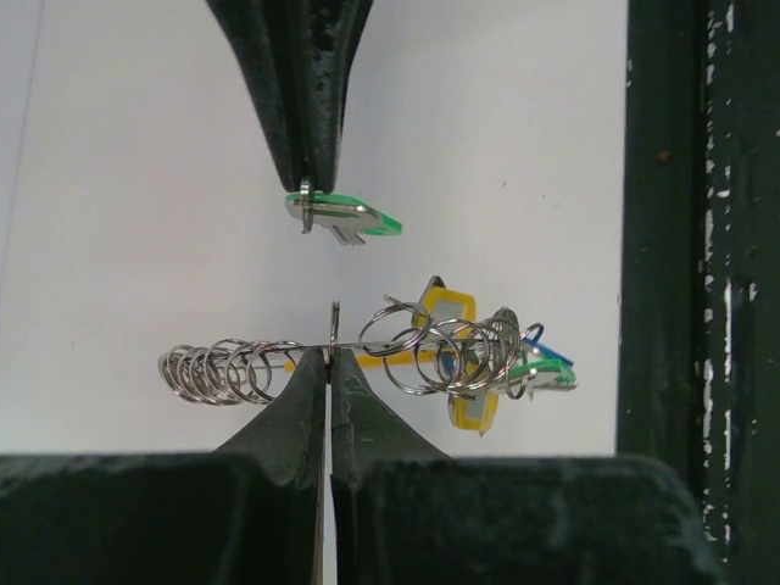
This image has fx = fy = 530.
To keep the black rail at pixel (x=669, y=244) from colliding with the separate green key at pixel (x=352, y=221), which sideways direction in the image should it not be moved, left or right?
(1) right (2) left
(2) left
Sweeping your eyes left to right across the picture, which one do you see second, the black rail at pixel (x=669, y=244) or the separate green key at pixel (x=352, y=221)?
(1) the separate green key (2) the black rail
(2) the black rail
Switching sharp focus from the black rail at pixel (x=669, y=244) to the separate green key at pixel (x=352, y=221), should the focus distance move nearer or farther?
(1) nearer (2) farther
(1) nearer
